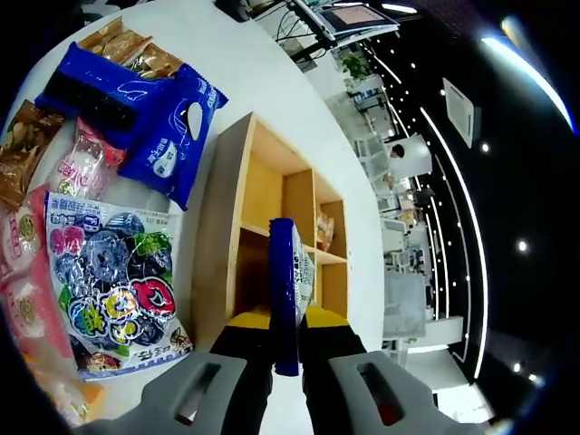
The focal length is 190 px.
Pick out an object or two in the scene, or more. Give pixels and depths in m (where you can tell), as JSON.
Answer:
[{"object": "small snack pack", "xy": [324, 231], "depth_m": 0.255}, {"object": "blue Oreo pack", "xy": [285, 272], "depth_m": 0.097}, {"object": "QQ candy bag", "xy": [109, 281]}, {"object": "wooden divided box", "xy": [219, 227], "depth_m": 0.115}]

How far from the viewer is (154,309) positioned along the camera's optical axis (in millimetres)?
76

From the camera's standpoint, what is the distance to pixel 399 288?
1010mm

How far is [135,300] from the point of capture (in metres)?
0.069

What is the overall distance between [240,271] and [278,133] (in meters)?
0.132

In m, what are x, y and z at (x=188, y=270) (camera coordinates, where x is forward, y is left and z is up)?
(0.120, 0.071, -0.036)

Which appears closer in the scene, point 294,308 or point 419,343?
point 294,308

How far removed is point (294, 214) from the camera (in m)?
0.209

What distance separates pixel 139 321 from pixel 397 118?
6.201 meters

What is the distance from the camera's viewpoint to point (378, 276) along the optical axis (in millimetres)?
689

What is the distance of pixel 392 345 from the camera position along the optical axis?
2.280 meters

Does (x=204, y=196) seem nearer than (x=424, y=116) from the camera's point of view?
Yes

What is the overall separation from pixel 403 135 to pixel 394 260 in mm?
3571

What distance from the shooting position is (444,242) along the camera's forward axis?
14.227 ft

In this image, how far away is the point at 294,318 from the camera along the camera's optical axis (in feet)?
0.281

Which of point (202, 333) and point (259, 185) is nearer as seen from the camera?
point (202, 333)

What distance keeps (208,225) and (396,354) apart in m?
3.185

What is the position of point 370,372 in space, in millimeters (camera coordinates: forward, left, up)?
(45, -28, -52)
